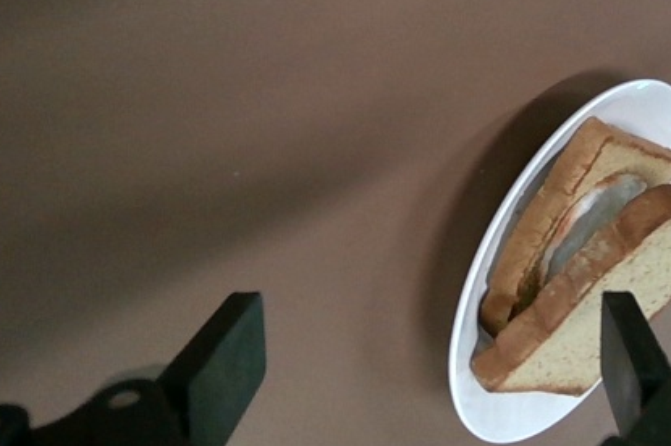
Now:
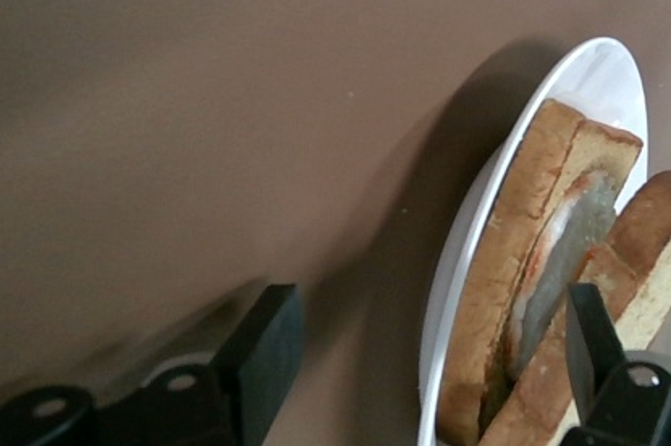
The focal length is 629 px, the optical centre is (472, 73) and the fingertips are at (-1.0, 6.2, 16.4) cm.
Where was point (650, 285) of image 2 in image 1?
[639, 258]
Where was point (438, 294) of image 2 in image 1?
[493, 228]
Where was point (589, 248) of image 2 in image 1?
[605, 224]
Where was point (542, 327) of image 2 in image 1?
[562, 269]
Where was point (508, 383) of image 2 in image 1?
[534, 303]
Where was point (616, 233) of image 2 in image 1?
[621, 217]
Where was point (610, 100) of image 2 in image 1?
[660, 126]
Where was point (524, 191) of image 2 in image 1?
[564, 175]
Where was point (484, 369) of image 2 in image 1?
[517, 286]
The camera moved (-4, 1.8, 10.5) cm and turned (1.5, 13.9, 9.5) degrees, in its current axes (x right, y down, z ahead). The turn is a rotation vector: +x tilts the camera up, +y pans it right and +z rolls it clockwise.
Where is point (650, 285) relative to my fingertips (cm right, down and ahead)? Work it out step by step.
In image 1: (639, 258)
Lens distortion: small
Without the rotation = (639, 258) rotated by (-1.5, -13.9, -9.5) degrees = (512, 252)
Shift in x = 512 − 650 = -138 px
Pixels from centre = 512 − 472 = 40 px
Depth = (focal length × move right − pixels from centre × move ahead) ÷ shift = (629 × (-4) − 40 × 10.5) ÷ (-138) = (-2516 − 420) ÷ (-138) = -2936 ÷ (-138) = 21.3 cm
Right of the camera = (x − centre x) × depth ÷ focal length = (650 − 472) × 21.3 ÷ 629 = 6.0 cm
Down from the camera = (y − centre y) × depth ÷ focal length = (285 − 73) × 21.3 ÷ 629 = 7.2 cm
From the fingertips = (right, down, depth) − fingertips = (6.0, 7.2, 21.3) − (-1.0, 6.2, 16.4) = (7.0, 1.0, 4.9) cm
Between the fingers? no
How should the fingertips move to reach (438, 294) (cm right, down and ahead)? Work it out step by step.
In image 1: (493, 228)
Lens distortion: small
Without the rotation = (493, 228) rotated by (-1.5, -13.9, -9.5) degrees = (366, 255)
Shift in x = 366 − 438 = -72 px
Pixels from centre = 366 − 472 = -106 px
Depth = (focal length × move right − pixels from centre × move ahead) ÷ shift = (629 × (-4) − (-106) × 10.5) ÷ (-72) = (-2516 − (-1113)) ÷ (-72) = -1403 ÷ (-72) = 19.5 cm
Right of the camera = (x − centre x) × depth ÷ focal length = (438 − 472) × 19.5 ÷ 629 = -1.1 cm
Down from the camera = (y − centre y) × depth ÷ focal length = (294 − 73) × 19.5 ÷ 629 = 6.9 cm
From the fingertips = (right, down, depth) − fingertips = (-1.1, 6.9, 19.5) − (-1.0, 6.2, 16.4) = (-0.1, 0.7, 3.1) cm
Between the fingers? no
